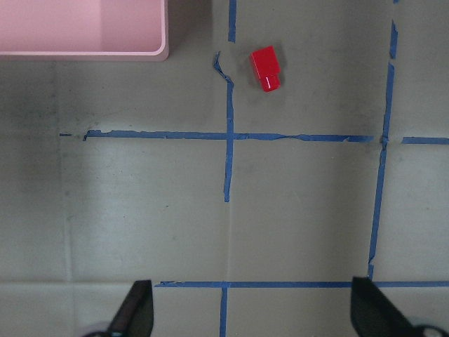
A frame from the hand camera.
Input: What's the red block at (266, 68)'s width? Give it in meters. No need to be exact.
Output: The red block at (266, 68) has a width of 0.03 m.
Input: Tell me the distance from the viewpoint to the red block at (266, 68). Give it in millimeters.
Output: The red block at (266, 68) sits 448 mm from the camera.
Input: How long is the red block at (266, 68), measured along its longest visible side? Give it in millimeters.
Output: The object referred to as the red block at (266, 68) is roughly 58 mm long.
